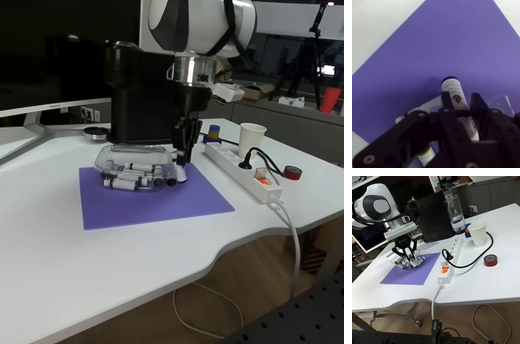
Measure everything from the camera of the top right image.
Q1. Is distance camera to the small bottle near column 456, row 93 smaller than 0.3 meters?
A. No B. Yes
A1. B

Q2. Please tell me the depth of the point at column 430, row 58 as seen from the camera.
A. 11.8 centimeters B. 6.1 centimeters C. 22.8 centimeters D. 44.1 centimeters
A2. C

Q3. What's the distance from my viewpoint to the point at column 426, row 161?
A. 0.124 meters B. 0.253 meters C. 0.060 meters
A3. B

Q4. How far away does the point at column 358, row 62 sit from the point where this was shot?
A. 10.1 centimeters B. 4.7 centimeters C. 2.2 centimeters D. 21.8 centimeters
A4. D

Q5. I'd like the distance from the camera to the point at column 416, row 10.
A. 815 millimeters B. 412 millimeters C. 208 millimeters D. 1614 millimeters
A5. C

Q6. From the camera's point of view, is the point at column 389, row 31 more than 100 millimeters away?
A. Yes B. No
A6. A

